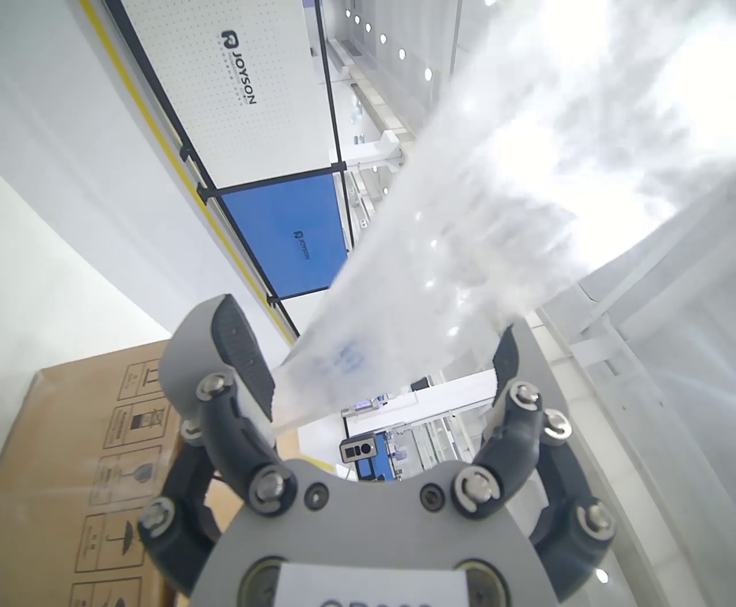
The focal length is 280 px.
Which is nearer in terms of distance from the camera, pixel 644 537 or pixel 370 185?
pixel 644 537

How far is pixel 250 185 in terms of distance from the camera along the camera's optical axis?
219.1cm

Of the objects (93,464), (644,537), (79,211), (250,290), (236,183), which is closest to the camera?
(93,464)

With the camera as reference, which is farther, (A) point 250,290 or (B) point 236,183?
(A) point 250,290

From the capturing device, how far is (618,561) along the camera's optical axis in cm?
414.6

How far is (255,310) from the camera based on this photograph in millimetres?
2798

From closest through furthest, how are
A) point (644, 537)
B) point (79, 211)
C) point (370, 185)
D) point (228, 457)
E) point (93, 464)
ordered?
1. point (228, 457)
2. point (93, 464)
3. point (79, 211)
4. point (644, 537)
5. point (370, 185)

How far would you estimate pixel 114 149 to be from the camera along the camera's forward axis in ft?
4.058

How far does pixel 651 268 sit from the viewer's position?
143.52 inches

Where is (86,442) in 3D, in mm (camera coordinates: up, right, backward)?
(-103, -214, -187)

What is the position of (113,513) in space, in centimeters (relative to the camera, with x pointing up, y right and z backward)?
(-13.2, -16.5, -15.7)

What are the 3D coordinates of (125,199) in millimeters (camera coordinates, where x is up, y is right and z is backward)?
(513, -1220, -1271)

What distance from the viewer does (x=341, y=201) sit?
256.7cm

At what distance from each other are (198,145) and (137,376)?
2.266 m

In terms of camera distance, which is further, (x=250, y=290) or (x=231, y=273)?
(x=250, y=290)

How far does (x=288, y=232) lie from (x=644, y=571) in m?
7.230

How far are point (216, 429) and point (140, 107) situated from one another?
2.259 m

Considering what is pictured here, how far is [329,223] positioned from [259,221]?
0.649 meters

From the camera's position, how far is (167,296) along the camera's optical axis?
1.460 m

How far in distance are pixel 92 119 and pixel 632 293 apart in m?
6.060

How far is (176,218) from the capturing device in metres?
1.685

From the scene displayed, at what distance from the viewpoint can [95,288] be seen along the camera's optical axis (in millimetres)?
324

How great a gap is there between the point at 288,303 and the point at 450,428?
18.750ft
